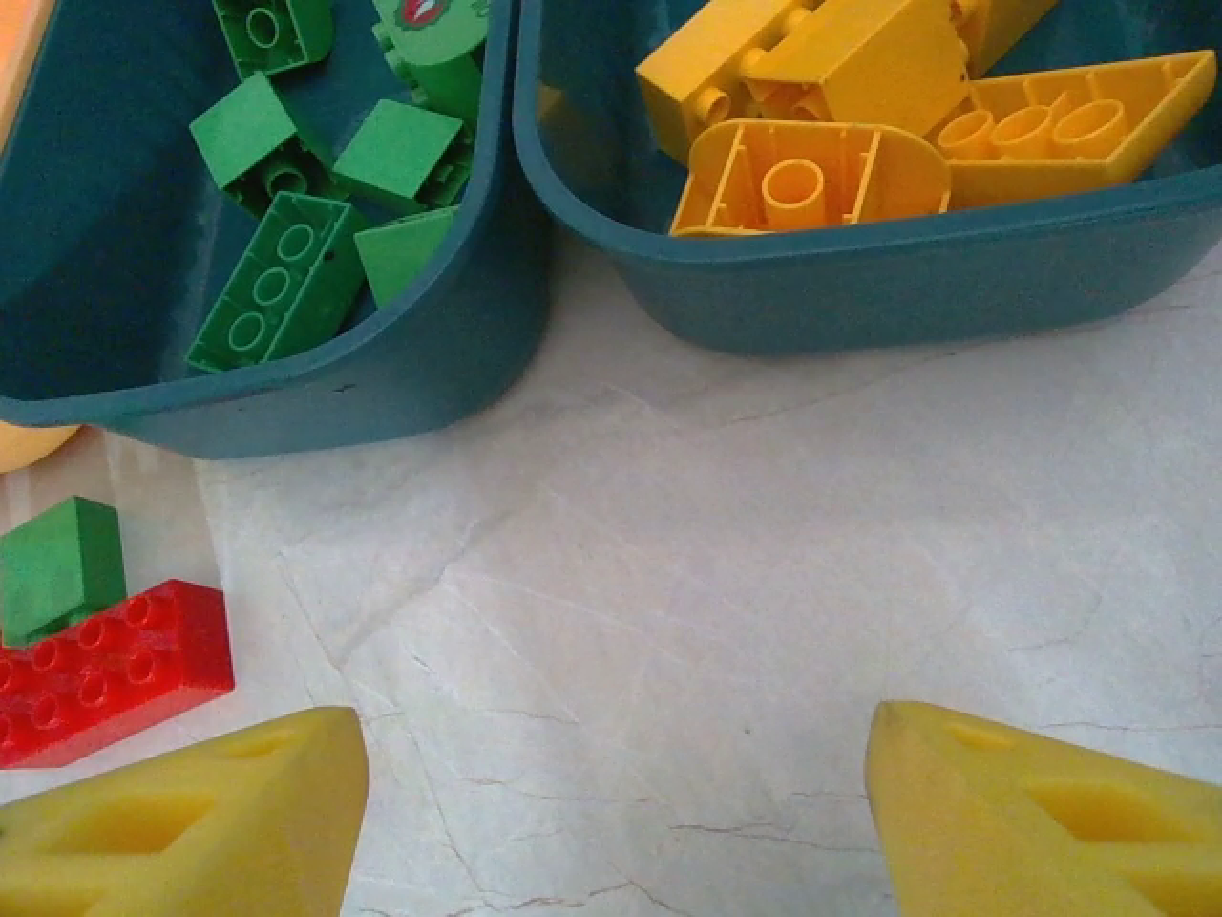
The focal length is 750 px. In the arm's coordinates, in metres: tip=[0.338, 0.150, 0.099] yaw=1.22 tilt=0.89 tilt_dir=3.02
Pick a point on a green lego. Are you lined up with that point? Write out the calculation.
Green lego: pixel (62, 562)
Spot straight below the gripper: (718, 757)
Offset right in the picture ≈ -0.197 m
Offset up in the picture ≈ 0.057 m
Picture right, in the arm's axes = (cos(yaw), sin(yaw)) = (cos(1.22), sin(1.22)) = (0.344, 0.939)
Picture up, in the arm's axes = (-sin(yaw), cos(yaw)) = (-0.939, 0.344)
Move = offset right * picture right + offset up * picture up = -0.197 * (0.344, 0.939) + 0.057 * (-0.939, 0.344) = (-0.121, -0.165) m
Target = tip + move = (0.338, 0.150) + (-0.121, -0.165) = (0.217, -0.015) m
Length of the move = sqrt((-0.121)^2 + (-0.165)^2) = 0.205 m
Lined up (within 0.02 m)? 0.205 >= 0.02, so no
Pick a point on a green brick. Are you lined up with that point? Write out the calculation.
Green brick: pixel (260, 153)
Spot straight below the gripper: (718, 757)
Offset right in the picture ≈ -0.127 m
Offset up in the picture ≈ 0.179 m
Picture right, in the arm's axes = (cos(yaw), sin(yaw)) = (cos(1.22), sin(1.22)) = (0.344, 0.939)
Picture up, in the arm's axes = (-sin(yaw), cos(yaw)) = (-0.939, 0.344)
Move = offset right * picture right + offset up * picture up = -0.127 * (0.344, 0.939) + 0.179 * (-0.939, 0.344) = (-0.212, -0.058) m
Target = tip + move = (0.338, 0.150) + (-0.212, -0.058) = (0.126, 0.092) m
Length of the move = sqrt((-0.212)^2 + (-0.058)^2) = 0.220 m
Lined up (within 0.02 m)? 0.220 >= 0.02, so no
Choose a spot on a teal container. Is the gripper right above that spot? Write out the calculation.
Teal container: pixel (1016, 268)
Spot straight below the gripper: (718, 757)
Offset right in the picture ≈ 0.069 m
Offset up in the picture ≈ 0.084 m
Picture right, in the arm's axes = (cos(yaw), sin(yaw)) = (cos(1.22), sin(1.22)) = (0.344, 0.939)
Picture up, in the arm's axes = (-sin(yaw), cos(yaw)) = (-0.939, 0.344)
Move = offset right * picture right + offset up * picture up = 0.069 * (0.344, 0.939) + 0.084 * (-0.939, 0.344) = (-0.055, 0.094) m
Target = tip + move = (0.338, 0.150) + (-0.055, 0.094) = (0.283, 0.244) m
Length of the move = sqrt((-0.055)^2 + 0.094^2) = 0.109 m
Lined up (within 0.02 m)? 0.109 >= 0.02, so no
